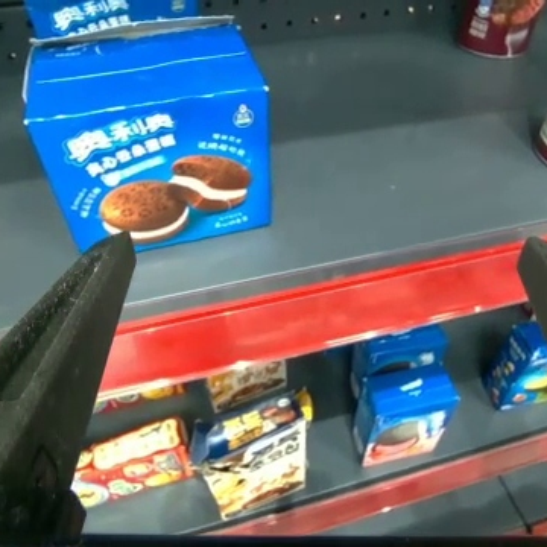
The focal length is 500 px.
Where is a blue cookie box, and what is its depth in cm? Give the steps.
Position in the image: (157, 96)
Edges: (38, 151), (268, 129)
Size in the image = sqrt((268 - 38)^2 + (151 - 129)^2) = 231 px
Physical size: about 10.8 cm
Distance = focal length * physical size / size in the image = 500 * 10.8 / 231 = 23.4 cm
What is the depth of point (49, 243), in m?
0.291
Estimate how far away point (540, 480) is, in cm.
96.9
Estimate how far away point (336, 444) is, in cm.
63.0
